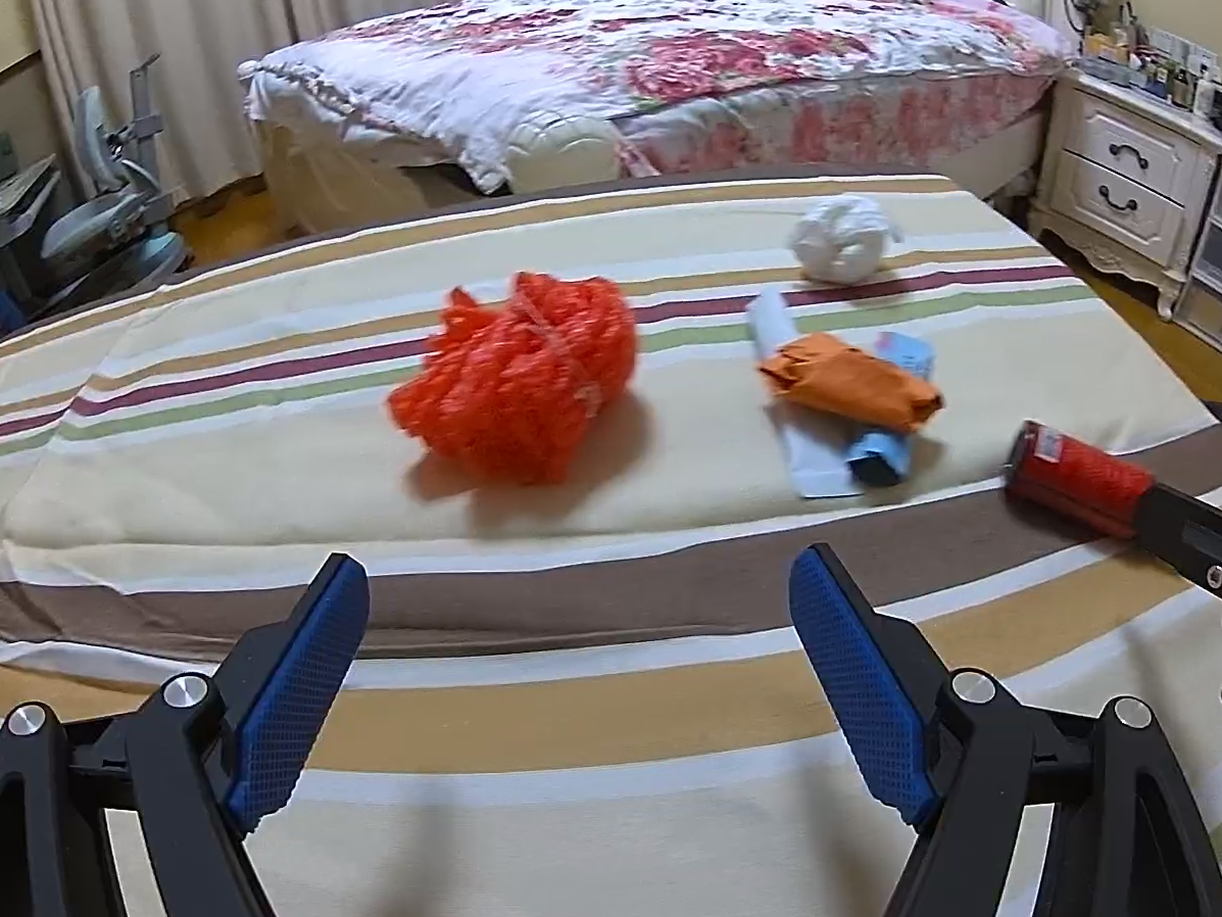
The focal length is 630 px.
**Question:** Which direction of camera yaw, left or right, would take the orange paper at column 821, row 372 farther from the middle of the image?
**Answer:** left

**Question:** With col = int(2 * x / width), which index would the orange paper at column 821, row 372 get, column 1 or column 0?
**Answer:** column 1

**Question:** Imagine arms parked at each side of the frame. Which arm, left or right, would need to stretch more to reach the white tissue ball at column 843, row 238?
**Answer:** left

